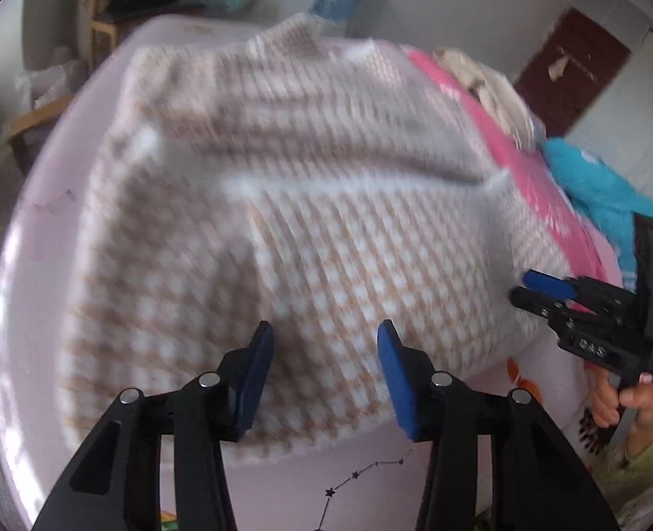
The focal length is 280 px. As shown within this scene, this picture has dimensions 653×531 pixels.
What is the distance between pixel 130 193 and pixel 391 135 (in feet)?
0.656

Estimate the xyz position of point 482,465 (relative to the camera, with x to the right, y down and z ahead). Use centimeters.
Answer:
(11.6, 15.1, 14.3)

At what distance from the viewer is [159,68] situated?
0.523 feet

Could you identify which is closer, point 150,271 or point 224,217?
point 150,271

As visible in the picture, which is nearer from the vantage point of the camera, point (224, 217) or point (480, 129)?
point (224, 217)

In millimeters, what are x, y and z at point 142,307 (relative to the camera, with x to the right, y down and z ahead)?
(-78, 18, 99)

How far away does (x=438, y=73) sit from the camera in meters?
0.504

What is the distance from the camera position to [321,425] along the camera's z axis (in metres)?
0.114

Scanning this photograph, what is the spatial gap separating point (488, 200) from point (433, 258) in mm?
138

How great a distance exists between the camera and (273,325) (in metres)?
0.126

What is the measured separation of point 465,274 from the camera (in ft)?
0.572

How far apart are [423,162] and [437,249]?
97 millimetres

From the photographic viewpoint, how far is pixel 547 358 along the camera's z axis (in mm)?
234

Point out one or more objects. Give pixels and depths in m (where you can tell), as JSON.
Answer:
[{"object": "wooden chair", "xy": [101, 28]}, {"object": "bed", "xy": [39, 251]}, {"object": "garment", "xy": [279, 225], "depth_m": 0.143}, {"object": "turquoise fuzzy cloth", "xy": [597, 183]}, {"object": "dark red door", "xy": [569, 70]}]

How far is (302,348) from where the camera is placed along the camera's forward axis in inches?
4.94

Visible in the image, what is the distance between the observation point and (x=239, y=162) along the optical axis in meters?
0.159

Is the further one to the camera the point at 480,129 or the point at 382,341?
the point at 480,129

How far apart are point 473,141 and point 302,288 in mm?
323
